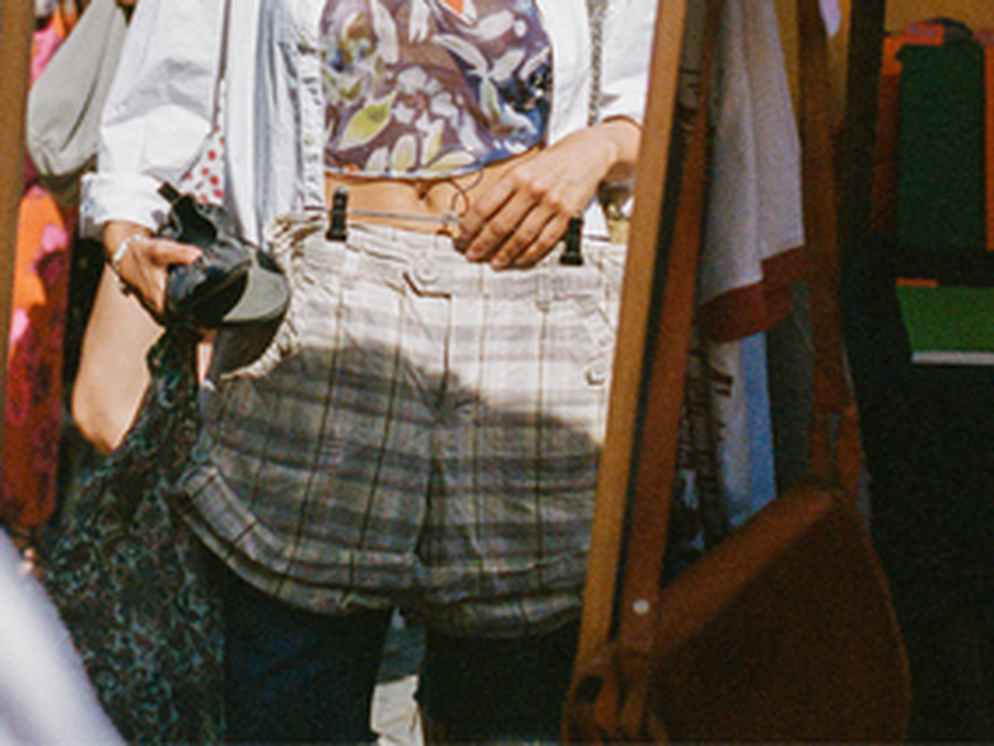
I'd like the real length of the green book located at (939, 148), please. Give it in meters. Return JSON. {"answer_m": 0.23}
